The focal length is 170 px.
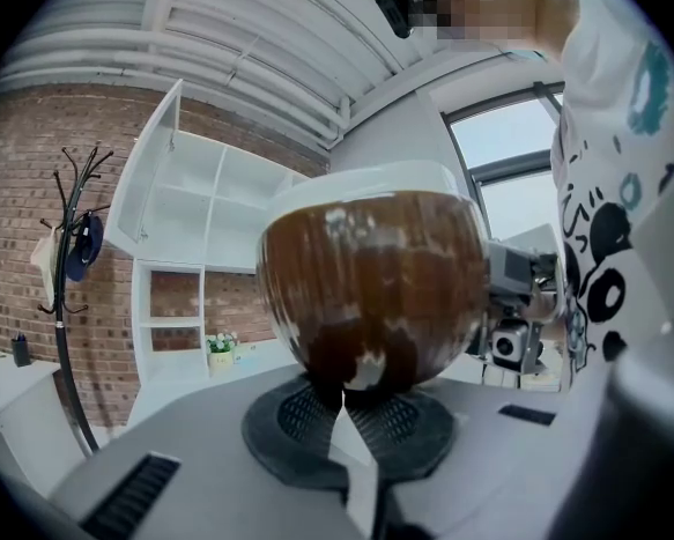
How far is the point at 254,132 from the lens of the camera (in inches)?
45.90

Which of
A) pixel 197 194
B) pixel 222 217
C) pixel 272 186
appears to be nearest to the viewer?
pixel 197 194

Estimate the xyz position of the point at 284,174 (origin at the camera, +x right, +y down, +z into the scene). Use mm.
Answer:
(-340, -624, 1033)

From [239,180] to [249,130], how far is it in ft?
1.895

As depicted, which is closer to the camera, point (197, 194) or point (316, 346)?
point (316, 346)

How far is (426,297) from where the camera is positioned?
5.5 cm

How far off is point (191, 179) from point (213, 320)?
851 millimetres

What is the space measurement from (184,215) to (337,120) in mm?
1331

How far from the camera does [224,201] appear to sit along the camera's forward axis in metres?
0.749

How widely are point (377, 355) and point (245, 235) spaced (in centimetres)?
115.5

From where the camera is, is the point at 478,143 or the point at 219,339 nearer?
the point at 219,339

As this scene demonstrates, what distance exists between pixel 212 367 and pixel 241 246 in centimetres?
69.8

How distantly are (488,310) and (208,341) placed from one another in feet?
3.360

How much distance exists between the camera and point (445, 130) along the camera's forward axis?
0.902 metres

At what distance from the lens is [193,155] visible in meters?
0.724

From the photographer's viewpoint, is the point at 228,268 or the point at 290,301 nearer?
the point at 290,301

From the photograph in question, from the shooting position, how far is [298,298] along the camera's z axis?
0.066 meters

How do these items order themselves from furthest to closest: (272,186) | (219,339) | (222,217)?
1. (272,186)
2. (222,217)
3. (219,339)

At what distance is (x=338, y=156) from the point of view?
1647 millimetres

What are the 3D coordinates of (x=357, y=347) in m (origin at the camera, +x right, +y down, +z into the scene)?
(0.008, 0.030, 0.063)

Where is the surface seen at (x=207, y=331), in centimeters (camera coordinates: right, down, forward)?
(-75.9, 35.7, 86.2)

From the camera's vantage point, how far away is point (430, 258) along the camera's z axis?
0.176 feet

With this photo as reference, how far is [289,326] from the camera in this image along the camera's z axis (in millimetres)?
74
